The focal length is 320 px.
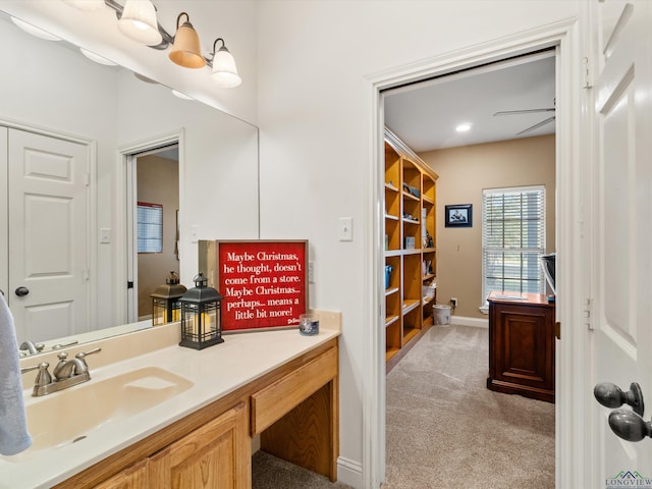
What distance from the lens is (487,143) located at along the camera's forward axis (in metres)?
4.60

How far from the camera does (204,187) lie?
69.7 inches

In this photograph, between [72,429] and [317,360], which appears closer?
[72,429]

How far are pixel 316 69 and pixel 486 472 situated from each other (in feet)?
7.90

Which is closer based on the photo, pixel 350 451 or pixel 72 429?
pixel 72 429

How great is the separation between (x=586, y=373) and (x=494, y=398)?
1.63m

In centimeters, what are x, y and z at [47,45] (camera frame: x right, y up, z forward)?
(-98, 70, 113)

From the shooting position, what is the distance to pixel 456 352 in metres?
3.62

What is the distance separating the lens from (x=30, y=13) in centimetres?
108

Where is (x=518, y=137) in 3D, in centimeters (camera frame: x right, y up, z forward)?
(259, 145, 434)

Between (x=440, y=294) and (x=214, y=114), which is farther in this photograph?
(x=440, y=294)

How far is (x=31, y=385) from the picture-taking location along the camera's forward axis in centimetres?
104

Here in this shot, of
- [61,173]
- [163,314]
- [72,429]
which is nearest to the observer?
[72,429]

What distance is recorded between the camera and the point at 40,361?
1086 mm

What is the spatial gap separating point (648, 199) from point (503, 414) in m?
2.34

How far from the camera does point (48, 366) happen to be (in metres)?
1.04

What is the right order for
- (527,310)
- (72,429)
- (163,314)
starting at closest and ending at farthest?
(72,429) < (163,314) < (527,310)

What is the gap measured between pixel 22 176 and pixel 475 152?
497cm

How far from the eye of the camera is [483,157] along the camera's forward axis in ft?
15.3

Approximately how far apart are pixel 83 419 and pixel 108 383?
118 mm

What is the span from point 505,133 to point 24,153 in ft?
15.6

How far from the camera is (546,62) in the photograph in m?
2.52

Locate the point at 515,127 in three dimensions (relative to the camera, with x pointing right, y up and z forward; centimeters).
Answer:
(237, 145, 401)
